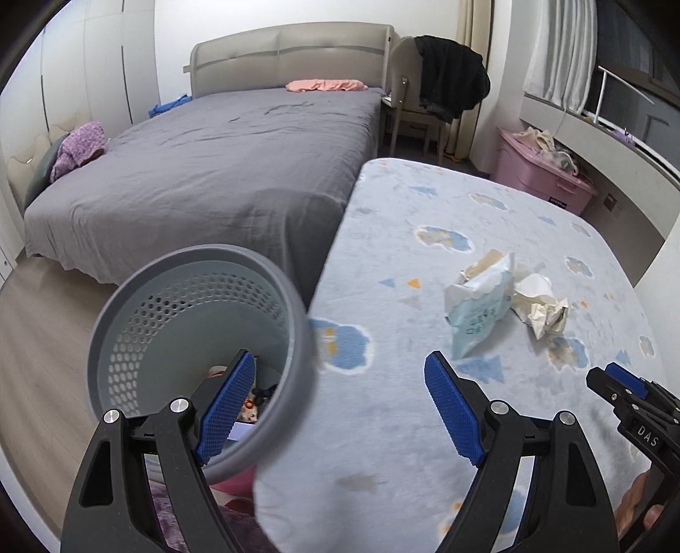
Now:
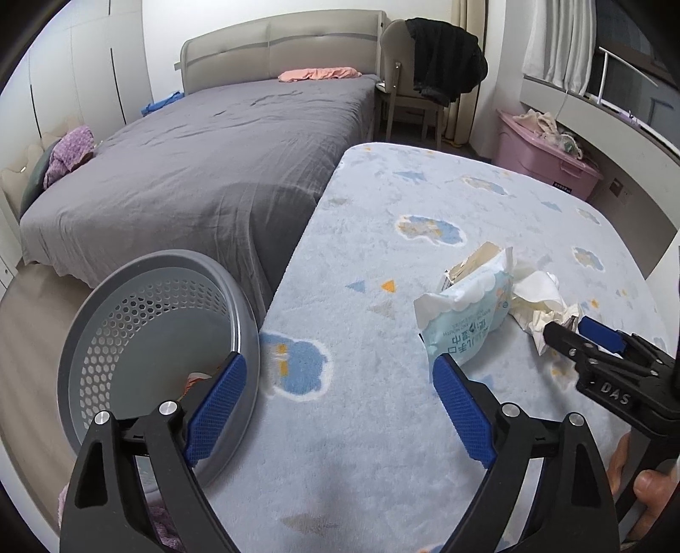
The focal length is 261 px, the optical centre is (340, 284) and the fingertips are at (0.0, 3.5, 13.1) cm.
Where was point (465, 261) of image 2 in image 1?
[476, 264]
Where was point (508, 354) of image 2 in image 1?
[511, 340]
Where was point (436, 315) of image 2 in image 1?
[459, 302]
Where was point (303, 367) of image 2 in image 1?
[349, 347]
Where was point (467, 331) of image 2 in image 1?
[482, 315]
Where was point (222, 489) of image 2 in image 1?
[278, 459]
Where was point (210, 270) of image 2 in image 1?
[260, 264]
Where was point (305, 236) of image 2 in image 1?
[338, 239]
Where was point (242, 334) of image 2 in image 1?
[295, 319]
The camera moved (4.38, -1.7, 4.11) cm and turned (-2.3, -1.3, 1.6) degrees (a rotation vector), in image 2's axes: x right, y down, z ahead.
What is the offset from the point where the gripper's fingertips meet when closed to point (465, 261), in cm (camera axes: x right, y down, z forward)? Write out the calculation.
In image 1: (476, 264)
Lens distortion: too large to triangulate
Depth by eye ≈ 21.7 cm
Right of the camera ≈ 11.3 cm
Down from the camera ≈ -2.1 cm
From the fingertips = (right, down, depth) - fingertips = (11.3, -2.1, 21.7) - (0.0, 3.5, 13.1) = (11.3, -5.6, 8.6) cm
Would the fingertips close on that exact spot? no
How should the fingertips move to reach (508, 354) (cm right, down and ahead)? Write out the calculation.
In image 1: (511, 340)
Lens distortion: too large to triangulate
Depth by eye ≈ 19.5 cm
Right of the camera ≈ 15.2 cm
Down from the camera ≈ 6.3 cm
From the fingertips = (right, down, depth) - fingertips = (15.2, 6.3, 19.5) - (0.0, 3.5, 13.1) = (15.2, 2.8, 6.4) cm
Would the fingertips close on that exact spot? no
